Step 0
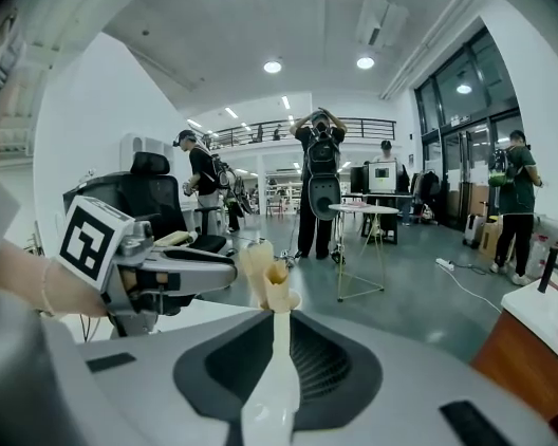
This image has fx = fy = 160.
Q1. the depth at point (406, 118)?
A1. Depth: 3.78 meters.

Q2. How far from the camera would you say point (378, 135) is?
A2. 4.70 meters from the camera.

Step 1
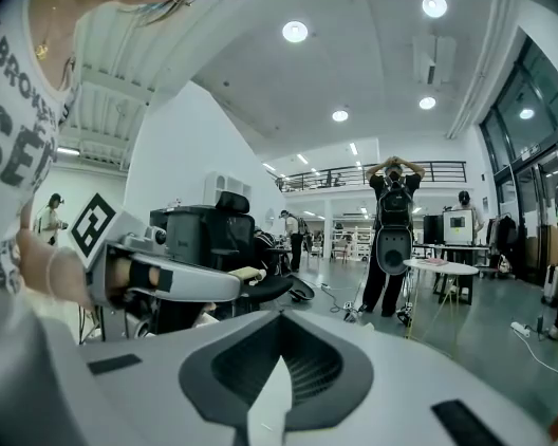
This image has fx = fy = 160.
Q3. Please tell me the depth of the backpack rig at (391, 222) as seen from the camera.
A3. I'd say 1.34 meters.

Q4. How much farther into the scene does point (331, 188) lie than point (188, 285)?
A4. The gap is 5.62 meters.

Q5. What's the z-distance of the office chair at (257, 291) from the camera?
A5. Roughly 0.98 meters.

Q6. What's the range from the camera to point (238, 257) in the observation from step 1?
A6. Depth: 1.34 meters.

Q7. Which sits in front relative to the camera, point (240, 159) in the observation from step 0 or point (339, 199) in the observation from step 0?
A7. Closer: point (339, 199) in the observation from step 0

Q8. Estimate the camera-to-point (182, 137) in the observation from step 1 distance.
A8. Approximately 2.20 meters.

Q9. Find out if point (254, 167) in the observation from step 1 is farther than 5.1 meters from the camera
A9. no

